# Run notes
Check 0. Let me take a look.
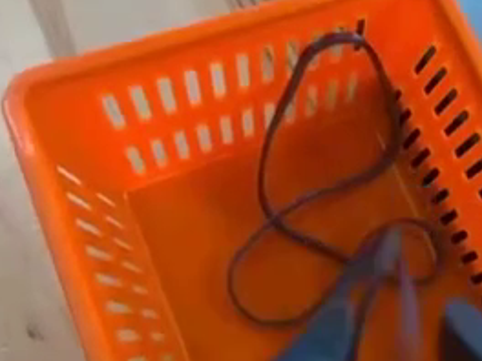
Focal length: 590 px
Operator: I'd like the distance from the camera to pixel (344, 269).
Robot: ~18.3 centimetres.
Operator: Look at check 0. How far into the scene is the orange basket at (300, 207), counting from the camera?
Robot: ~19.0 centimetres.
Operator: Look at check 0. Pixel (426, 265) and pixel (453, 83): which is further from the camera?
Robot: Pixel (426, 265).
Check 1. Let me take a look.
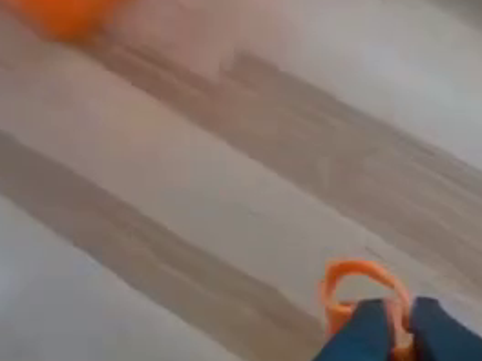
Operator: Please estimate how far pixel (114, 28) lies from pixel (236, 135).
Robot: ~5.0 centimetres.
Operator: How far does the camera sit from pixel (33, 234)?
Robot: ~15.9 centimetres.
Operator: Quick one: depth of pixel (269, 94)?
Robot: ~16.9 centimetres.
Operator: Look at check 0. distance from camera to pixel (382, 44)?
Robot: ~16.9 centimetres.
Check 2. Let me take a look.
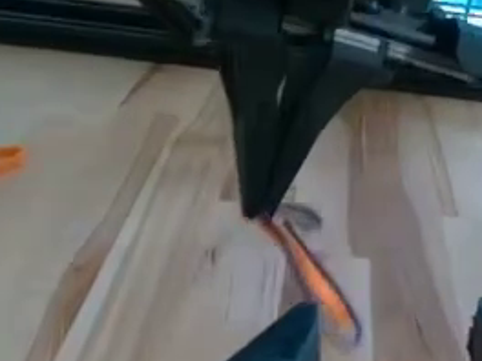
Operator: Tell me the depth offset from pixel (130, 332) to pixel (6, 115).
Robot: ~16.2 centimetres.
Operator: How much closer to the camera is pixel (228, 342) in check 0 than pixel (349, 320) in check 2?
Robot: 9.3 centimetres.
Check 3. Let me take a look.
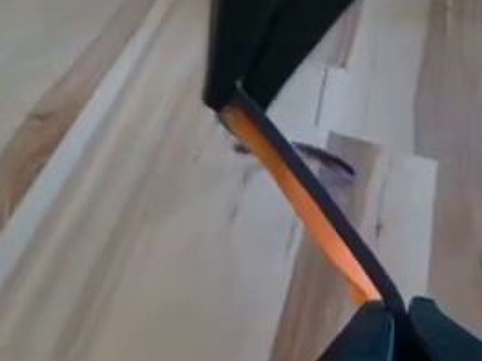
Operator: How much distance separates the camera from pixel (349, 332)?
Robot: ~8.5 centimetres.
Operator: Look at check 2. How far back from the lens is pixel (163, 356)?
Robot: ~25.3 centimetres.
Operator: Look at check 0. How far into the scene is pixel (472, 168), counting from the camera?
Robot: ~16.0 centimetres.
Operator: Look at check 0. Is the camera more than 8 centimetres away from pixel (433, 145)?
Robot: Yes.
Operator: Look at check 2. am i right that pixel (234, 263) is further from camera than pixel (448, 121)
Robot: No.
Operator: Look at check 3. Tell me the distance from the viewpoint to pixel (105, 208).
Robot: ~20.0 centimetres.
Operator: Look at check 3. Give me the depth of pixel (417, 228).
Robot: ~20.3 centimetres.
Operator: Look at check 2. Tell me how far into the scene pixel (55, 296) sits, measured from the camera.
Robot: ~28.3 centimetres.
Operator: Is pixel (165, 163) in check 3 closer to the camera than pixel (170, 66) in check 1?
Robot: No.
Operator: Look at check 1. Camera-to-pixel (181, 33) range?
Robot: ~18.0 centimetres.
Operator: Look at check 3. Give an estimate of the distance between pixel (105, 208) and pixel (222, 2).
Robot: ~10.7 centimetres.
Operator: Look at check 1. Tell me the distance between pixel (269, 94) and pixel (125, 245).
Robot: ~5.6 centimetres.
